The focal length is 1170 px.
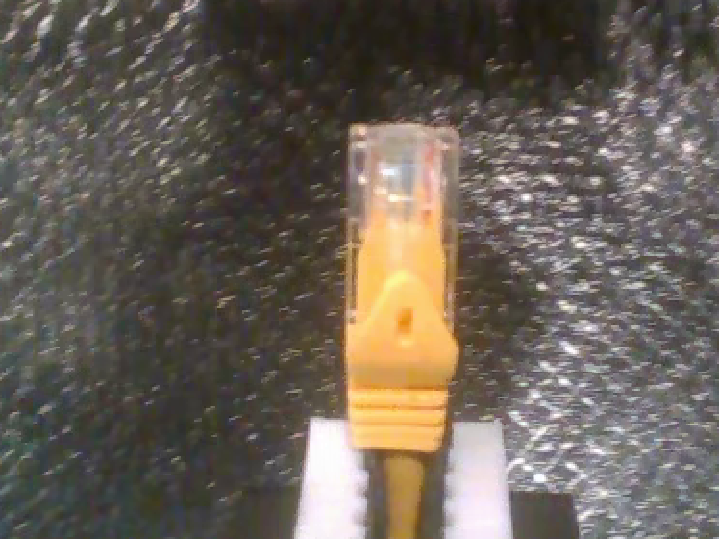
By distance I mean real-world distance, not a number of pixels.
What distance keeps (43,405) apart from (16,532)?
0.127ft

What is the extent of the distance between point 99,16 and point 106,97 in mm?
26

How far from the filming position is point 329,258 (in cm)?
36.7

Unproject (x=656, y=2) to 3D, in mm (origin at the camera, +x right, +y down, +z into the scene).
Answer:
(94, -84, 364)

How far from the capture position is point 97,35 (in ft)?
1.22

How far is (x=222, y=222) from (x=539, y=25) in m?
0.12

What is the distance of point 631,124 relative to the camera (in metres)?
0.36

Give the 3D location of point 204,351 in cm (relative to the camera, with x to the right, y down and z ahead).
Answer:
(-4.8, 2.5, 36.8)

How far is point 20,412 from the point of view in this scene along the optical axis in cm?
37.1

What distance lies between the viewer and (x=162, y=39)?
0.37 metres

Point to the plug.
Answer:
(402, 185)

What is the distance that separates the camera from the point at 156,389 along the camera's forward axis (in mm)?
369

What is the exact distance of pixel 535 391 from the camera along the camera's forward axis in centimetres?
36.3

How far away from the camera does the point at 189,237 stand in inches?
14.52

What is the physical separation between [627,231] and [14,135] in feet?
0.64
